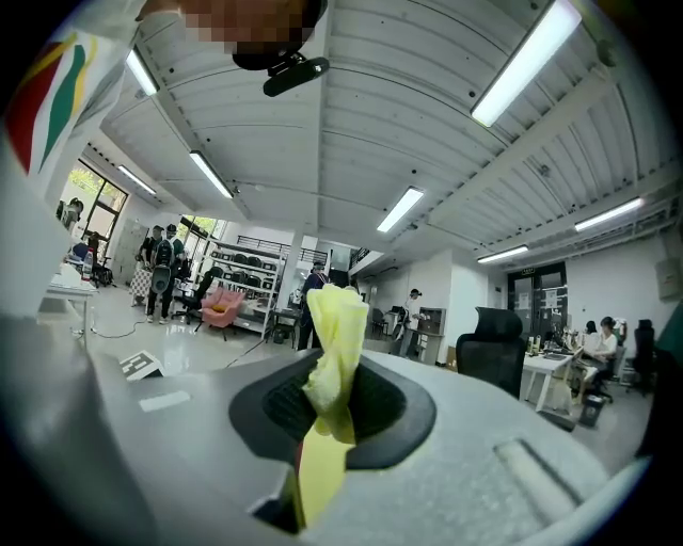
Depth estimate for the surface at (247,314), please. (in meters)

3.541 m

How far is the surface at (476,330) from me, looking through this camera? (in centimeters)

62.4 cm

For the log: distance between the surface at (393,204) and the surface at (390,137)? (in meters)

1.250 m

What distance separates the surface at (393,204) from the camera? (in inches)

100.1 in

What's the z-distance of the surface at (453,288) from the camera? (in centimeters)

315.1 cm

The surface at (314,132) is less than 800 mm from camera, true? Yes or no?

no

